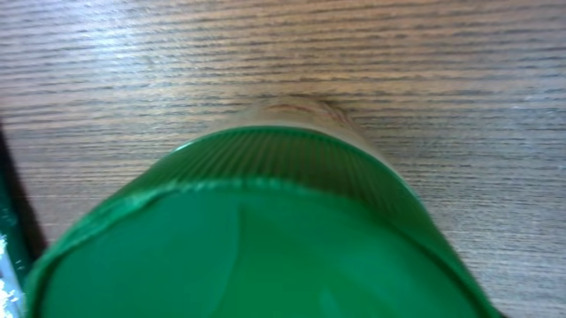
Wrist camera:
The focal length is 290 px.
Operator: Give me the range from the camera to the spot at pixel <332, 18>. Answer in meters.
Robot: ~0.098 meters
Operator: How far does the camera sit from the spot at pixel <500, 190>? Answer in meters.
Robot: ~0.110 meters
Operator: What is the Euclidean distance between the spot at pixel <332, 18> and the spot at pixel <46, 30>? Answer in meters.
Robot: ~0.109 meters
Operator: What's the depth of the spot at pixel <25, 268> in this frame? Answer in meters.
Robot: ~0.137 meters
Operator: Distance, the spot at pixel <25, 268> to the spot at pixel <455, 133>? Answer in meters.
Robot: ~0.201 meters
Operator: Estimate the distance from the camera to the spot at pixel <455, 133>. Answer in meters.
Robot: ~0.105 meters
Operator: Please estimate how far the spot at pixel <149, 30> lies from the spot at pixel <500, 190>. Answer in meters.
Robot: ~0.147 meters
